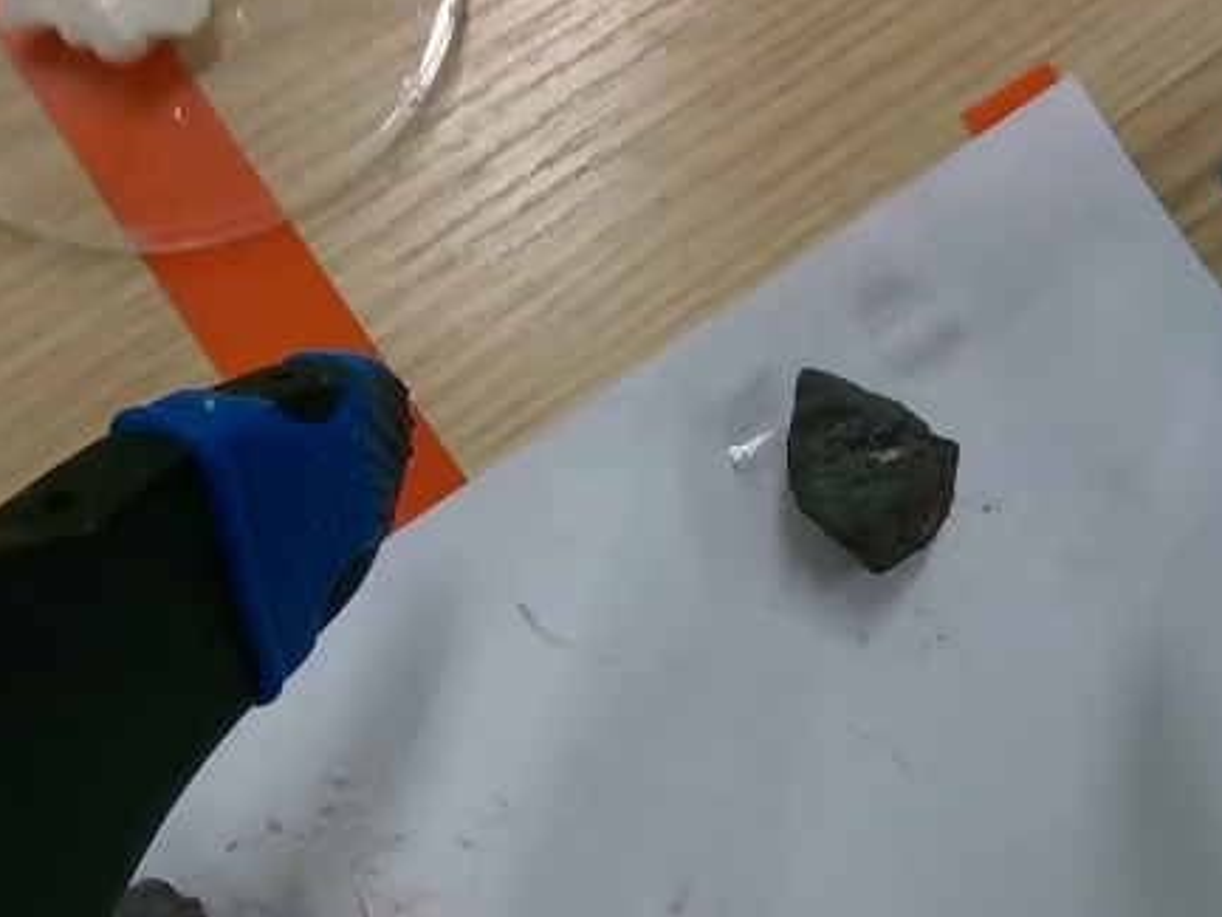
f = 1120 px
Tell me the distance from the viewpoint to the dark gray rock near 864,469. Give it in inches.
5.8
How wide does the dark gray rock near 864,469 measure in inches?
1.0
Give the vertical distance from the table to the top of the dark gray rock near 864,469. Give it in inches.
0.7
